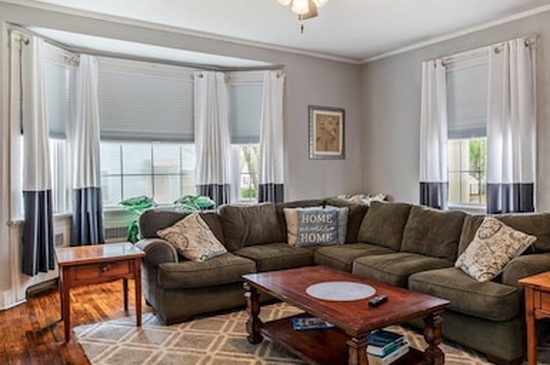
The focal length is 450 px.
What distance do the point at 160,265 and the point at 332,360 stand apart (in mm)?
1793

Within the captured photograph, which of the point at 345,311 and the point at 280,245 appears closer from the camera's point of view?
the point at 345,311

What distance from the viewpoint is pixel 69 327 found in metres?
3.54

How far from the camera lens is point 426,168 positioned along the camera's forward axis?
5107 millimetres

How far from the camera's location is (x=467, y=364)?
275 centimetres

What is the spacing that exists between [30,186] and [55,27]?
4.92 ft

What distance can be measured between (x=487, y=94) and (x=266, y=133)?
269 cm

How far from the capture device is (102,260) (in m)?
3.65

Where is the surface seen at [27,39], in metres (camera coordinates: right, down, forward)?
(-2.25, -1.33, 4.54)

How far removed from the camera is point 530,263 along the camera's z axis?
9.28 ft

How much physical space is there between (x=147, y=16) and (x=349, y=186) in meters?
3.26

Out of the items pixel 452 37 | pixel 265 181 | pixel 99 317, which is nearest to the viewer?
pixel 99 317

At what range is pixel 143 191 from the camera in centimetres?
586

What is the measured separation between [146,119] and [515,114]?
13.7ft

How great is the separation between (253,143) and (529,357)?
421 cm

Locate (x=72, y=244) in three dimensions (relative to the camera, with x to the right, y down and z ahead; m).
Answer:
(-2.15, 0.67, 5.26)

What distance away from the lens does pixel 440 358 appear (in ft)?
8.44

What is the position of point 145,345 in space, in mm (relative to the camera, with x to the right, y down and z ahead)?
(-899, 1160, 3379)

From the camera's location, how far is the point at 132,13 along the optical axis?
4.62 m

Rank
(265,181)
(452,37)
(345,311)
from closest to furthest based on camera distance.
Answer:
(345,311)
(452,37)
(265,181)

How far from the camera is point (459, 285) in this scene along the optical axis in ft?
9.54

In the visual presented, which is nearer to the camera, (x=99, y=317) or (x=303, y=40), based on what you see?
(x=99, y=317)

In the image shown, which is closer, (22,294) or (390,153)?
(22,294)
